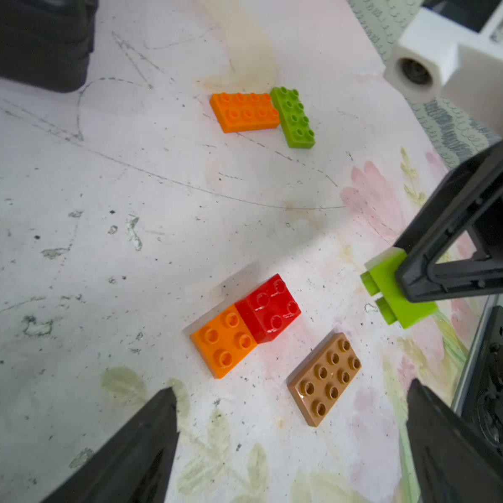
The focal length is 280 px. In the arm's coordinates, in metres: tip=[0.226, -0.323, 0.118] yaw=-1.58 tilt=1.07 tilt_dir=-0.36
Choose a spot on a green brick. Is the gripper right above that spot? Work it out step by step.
Green brick: pixel (300, 137)
Going straight down, the gripper lands at: (203, 407)
Gap right in the picture ≈ 0.059 m
Gap up in the picture ≈ 0.228 m
Picture right, in the arm's axes = (cos(yaw), sin(yaw)) = (cos(-1.58), sin(-1.58)) = (-0.009, -1.000)
Picture up, in the arm's axes = (-sin(yaw), cos(yaw)) = (1.000, -0.009)
Move = gap right × picture right + gap up × picture up = 0.059 × (-0.009, -1.000) + 0.228 × (1.000, -0.009) = (0.227, -0.061) m
Goal = tip + move = (0.226, -0.323) + (0.227, -0.061) = (0.453, -0.384) m
Distance to move = √(0.227² + (-0.061)²) = 0.235 m
Lined up (within 0.02 m)? 0.235 ≥ 0.02, so no
